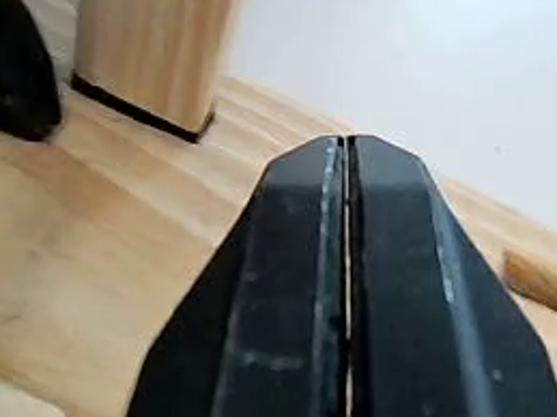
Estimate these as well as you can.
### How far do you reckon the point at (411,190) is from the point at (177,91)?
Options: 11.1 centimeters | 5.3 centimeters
11.1 centimeters

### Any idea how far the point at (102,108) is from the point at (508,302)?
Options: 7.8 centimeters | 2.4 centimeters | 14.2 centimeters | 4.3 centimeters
14.2 centimeters

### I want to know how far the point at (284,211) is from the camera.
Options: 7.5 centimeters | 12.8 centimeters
7.5 centimeters

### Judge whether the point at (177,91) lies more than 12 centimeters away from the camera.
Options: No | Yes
Yes

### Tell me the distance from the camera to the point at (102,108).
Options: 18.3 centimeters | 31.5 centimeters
18.3 centimeters

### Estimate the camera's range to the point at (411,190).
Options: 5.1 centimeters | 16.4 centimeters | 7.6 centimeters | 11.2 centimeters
7.6 centimeters

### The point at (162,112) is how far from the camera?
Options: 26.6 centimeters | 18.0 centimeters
18.0 centimeters

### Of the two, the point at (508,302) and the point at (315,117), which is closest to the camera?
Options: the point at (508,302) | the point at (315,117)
the point at (508,302)

